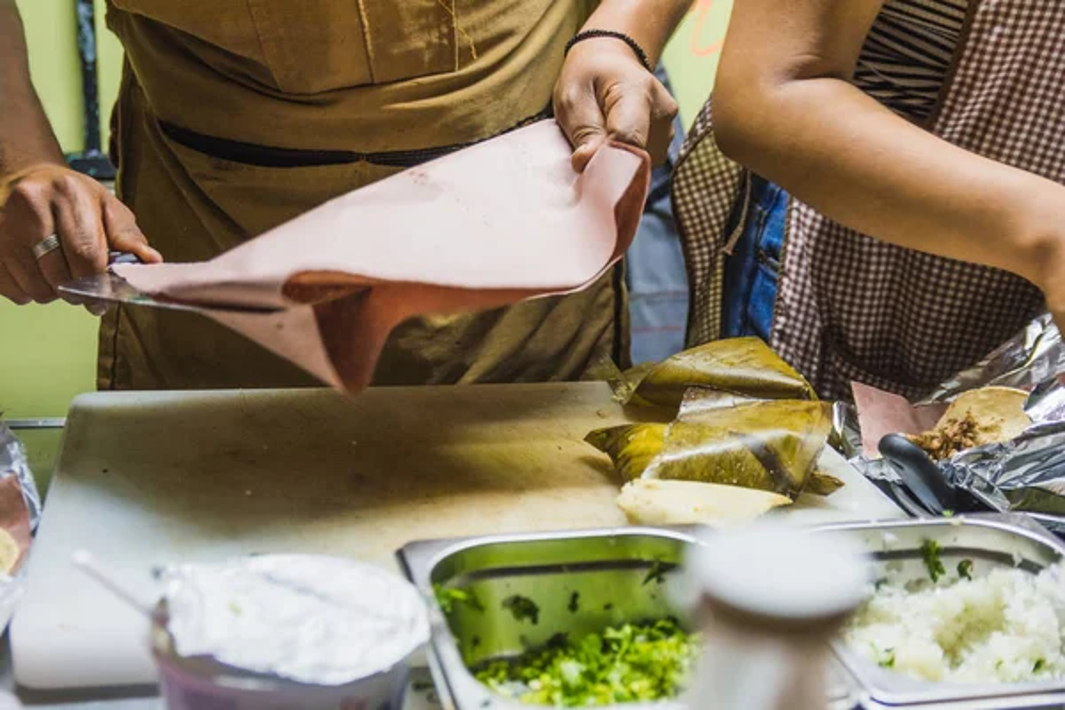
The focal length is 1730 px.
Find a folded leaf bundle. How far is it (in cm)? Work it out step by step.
Pixel: (730, 448)
Opposite edges: (590, 442), (824, 446)
Size in pixels = sqrt((824 - 590)**2 + (446 - 442)**2) = 234 px
Real size ~ 13.5 cm
Distance from the camera = focal length * real size / size in pixels = 1730 * 13.5 / 234 = 99.8 cm
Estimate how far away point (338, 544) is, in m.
0.928
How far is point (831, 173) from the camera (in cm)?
110.6
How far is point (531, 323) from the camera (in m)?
1.237
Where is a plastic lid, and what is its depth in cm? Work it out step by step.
Pixel: (781, 572)
Opposite edges: (689, 565), (870, 579)
Size in pixels = sqrt((870 - 689)**2 + (579 - 565)**2) = 182 px
Real size ~ 7.2 cm
Distance from the camera = focal length * real size / size in pixels = 1730 * 7.2 / 182 = 68.4 cm
